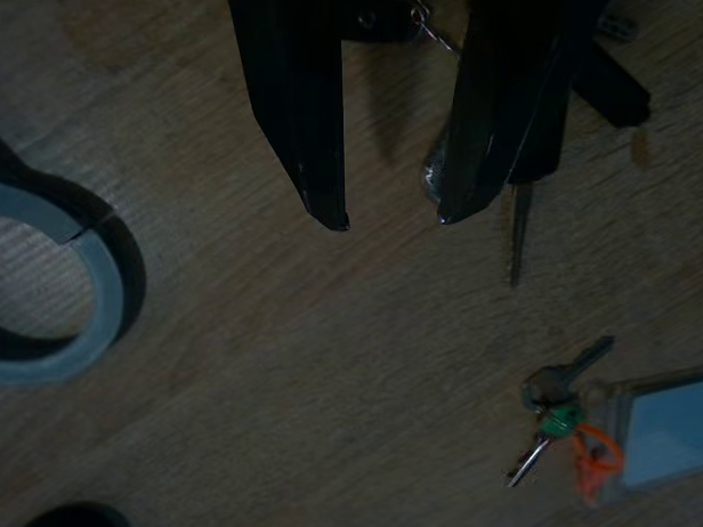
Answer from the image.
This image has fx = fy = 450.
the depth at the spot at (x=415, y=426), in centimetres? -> The depth is 19.3 cm.
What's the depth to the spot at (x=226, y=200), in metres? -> Its depth is about 0.149 m.
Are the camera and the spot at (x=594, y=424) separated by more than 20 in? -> No.
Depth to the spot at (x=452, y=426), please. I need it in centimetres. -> That's 19.7 cm.
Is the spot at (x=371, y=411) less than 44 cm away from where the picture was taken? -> Yes.
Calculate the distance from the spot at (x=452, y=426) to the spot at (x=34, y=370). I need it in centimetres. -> Estimated: 16.1 cm.
